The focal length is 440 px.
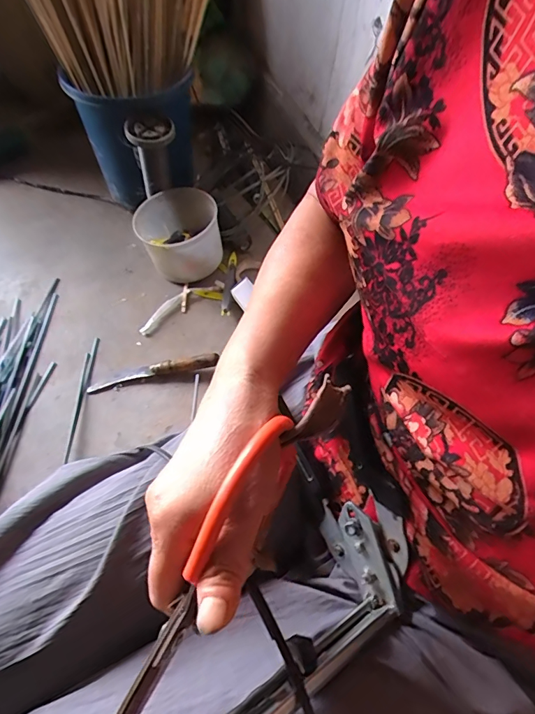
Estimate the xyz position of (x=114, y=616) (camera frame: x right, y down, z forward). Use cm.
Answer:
(-9.6, 16.4, 27.7)

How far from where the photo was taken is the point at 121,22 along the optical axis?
90.6 centimetres

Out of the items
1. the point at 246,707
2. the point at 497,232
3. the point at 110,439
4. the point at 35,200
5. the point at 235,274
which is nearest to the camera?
the point at 497,232

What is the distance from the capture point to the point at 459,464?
231mm

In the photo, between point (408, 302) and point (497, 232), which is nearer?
point (497, 232)

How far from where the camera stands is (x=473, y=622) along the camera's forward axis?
268 mm

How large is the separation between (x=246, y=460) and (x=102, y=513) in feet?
0.510

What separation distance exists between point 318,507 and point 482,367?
0.625ft

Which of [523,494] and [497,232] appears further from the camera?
[523,494]

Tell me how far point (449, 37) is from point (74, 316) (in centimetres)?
78.2

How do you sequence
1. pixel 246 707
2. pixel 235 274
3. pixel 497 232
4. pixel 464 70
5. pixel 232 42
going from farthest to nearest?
1. pixel 232 42
2. pixel 235 274
3. pixel 246 707
4. pixel 464 70
5. pixel 497 232

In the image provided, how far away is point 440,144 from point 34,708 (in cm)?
38.6

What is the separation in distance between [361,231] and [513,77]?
0.090m

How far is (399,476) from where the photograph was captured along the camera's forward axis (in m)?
0.279

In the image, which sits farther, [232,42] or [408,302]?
[232,42]

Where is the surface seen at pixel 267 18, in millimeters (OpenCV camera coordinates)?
(1, -819, 1062)

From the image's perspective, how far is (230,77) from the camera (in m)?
1.174

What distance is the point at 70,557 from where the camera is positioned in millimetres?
286

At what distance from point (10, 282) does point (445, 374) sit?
3.013 ft

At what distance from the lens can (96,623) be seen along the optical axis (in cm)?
27.2

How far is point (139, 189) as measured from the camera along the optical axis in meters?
0.955

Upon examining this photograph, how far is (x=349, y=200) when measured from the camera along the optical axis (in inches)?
9.87

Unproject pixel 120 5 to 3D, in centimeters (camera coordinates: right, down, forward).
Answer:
(-29.7, -70.9, 88.6)
